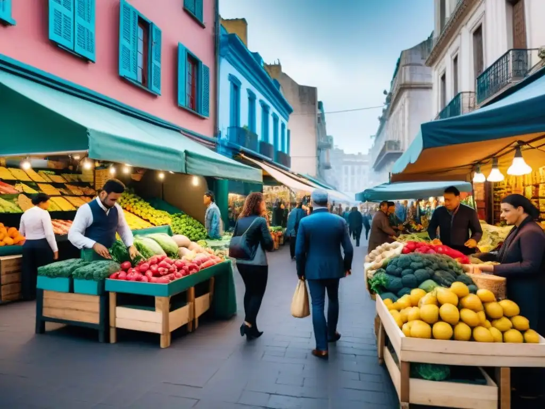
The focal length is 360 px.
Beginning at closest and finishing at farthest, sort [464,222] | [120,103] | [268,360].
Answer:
[268,360] < [464,222] < [120,103]

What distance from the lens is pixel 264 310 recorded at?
19.9 feet

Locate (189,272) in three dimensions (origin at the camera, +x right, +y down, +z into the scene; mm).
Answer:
(-1125, 916, 4922)

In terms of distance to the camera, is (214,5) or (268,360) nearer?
(268,360)

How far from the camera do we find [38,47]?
6.20m

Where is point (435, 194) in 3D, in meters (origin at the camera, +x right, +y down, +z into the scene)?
(5.90, -0.36, 13.22)

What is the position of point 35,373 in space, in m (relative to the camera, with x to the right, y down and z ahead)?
(-2.33, 1.66, 3.59)

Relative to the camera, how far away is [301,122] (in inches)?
1337

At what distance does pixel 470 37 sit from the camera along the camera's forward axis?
14555 mm

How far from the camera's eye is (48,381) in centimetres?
342

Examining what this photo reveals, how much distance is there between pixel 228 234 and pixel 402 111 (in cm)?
2678

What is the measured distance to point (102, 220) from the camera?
15.8ft

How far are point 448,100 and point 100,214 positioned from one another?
703 inches

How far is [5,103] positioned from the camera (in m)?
5.27

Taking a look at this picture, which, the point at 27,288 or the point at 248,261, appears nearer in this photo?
the point at 248,261

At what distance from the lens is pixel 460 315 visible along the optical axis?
2.91 metres

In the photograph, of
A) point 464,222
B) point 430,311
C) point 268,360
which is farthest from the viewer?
point 464,222

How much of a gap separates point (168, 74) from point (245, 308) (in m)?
7.74

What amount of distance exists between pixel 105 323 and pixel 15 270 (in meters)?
2.99

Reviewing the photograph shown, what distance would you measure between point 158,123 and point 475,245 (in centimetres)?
773

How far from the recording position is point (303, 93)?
33906 mm

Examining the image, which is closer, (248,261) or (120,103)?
(248,261)

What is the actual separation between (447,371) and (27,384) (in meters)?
3.65
